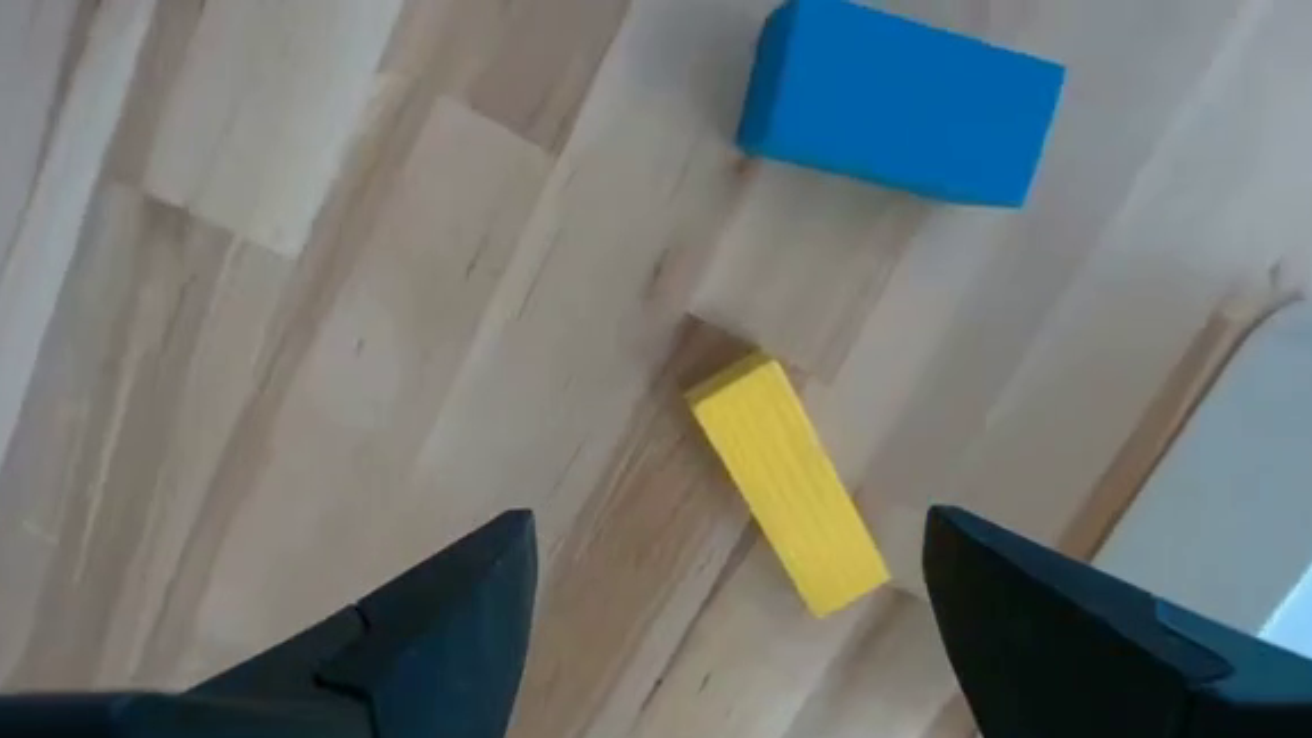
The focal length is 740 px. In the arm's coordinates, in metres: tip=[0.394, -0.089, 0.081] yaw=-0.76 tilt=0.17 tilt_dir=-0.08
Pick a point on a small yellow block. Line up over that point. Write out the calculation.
Small yellow block: at (748, 402)
Spot straight below the gripper: (667, 402)
Gap right in the picture: about 0.018 m
Gap up in the picture: about 0.003 m
Picture right, in the arm's axes = (cos(yaw), sin(yaw)) = (cos(-0.76), sin(-0.76)) = (0.725, -0.689)
Picture up, in the arm's axes = (-sin(yaw), cos(yaw)) = (0.689, 0.725)
Move = gap right * picture right + gap up * picture up = 0.018 * (0.725, -0.689) + 0.003 * (0.689, 0.725) = (0.015, -0.010) m
New position = tip + move = (0.394, -0.089) + (0.015, -0.010) = (0.409, -0.099) m
Length of the move = sqrt(0.015^2 + (-0.010)^2) = 0.018 m
Already lined up (within 0.02 m)? 0.018 < 0.02, so yes
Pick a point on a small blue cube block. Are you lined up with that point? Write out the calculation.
Small blue cube block: at (894, 103)
Spot straight below the gripper: (667, 402)
Gap right in the picture: about 0.042 m
Gap up in the picture: about 0.069 m
Picture right, in the arm's axes = (cos(yaw), sin(yaw)) = (cos(-0.76), sin(-0.76)) = (0.725, -0.689)
Picture up, in the arm's axes = (-sin(yaw), cos(yaw)) = (0.689, 0.725)
Move = gap right * picture right + gap up * picture up = 0.042 * (0.725, -0.689) + 0.069 * (0.689, 0.725) = (0.078, 0.021) m
New position = tip + move = (0.394, -0.089) + (0.078, 0.021) = (0.472, -0.068) m
Length of the move = sqrt(0.078^2 + 0.021^2) = 0.081 m
Lined up (within 0.02 m)? 0.081 >= 0.02, so no
